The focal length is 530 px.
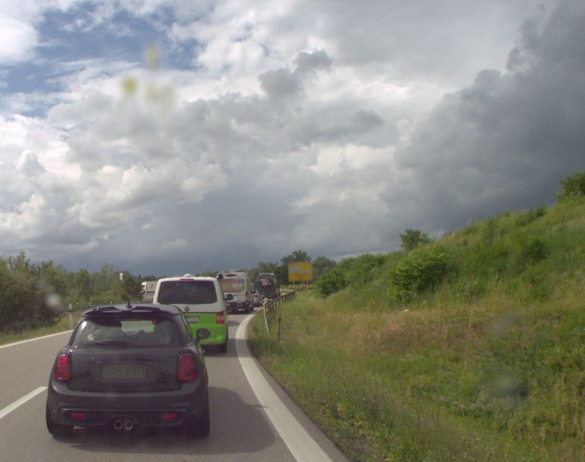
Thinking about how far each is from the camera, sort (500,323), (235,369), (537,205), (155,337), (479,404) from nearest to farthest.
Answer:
1. (155,337)
2. (479,404)
3. (235,369)
4. (500,323)
5. (537,205)

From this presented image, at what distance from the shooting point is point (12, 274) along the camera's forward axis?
2945 centimetres

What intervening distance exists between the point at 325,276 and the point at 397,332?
5834 centimetres

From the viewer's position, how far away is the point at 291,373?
9845 mm

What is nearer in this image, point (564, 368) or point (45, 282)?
point (564, 368)

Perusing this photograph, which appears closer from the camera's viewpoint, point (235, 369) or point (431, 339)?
point (235, 369)

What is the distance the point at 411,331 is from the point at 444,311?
1.25 meters

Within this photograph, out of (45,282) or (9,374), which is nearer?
(9,374)

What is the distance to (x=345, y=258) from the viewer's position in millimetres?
77653

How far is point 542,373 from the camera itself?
29.5ft

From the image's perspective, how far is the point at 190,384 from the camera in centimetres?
516

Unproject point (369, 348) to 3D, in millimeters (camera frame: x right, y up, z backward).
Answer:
(1790, -3024, -14469)

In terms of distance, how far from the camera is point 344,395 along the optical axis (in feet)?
26.1

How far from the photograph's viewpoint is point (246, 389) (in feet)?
26.5

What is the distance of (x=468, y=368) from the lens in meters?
10.6

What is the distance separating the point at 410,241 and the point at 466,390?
73.4 m

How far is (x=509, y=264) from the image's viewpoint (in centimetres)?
2276

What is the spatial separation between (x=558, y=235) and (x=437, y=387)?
52.1ft

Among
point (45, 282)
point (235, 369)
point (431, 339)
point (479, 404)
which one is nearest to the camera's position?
point (479, 404)

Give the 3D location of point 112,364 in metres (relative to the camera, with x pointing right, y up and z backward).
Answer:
(-1.83, -1.34, -5.03)

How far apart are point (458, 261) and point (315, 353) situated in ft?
50.5

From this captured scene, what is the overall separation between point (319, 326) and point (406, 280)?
6.61 m

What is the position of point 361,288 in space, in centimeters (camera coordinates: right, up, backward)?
(416, -403, -3911)
